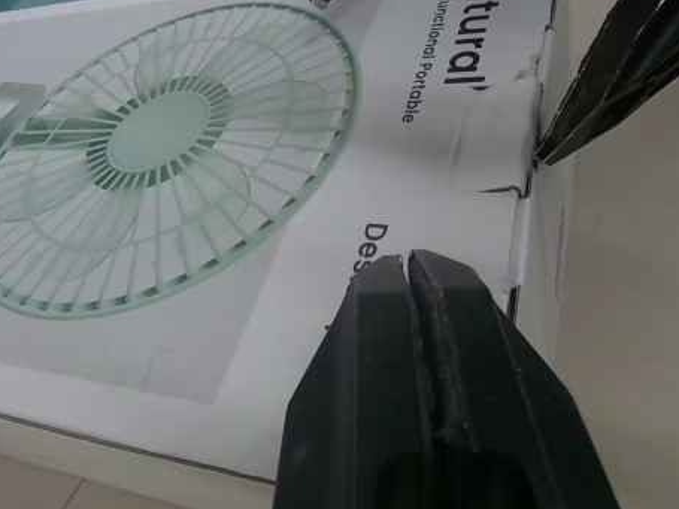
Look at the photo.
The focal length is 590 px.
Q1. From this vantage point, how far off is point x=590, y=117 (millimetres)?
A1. Point x=590, y=117 sits about 105 millimetres away.

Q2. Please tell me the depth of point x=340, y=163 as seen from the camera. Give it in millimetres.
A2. 128 millimetres or so.

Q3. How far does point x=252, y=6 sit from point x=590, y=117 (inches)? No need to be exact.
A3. 4 inches

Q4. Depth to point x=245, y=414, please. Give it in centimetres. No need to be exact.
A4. 10 centimetres.

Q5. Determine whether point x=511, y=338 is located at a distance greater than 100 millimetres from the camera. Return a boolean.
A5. False

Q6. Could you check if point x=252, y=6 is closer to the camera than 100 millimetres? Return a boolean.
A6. False

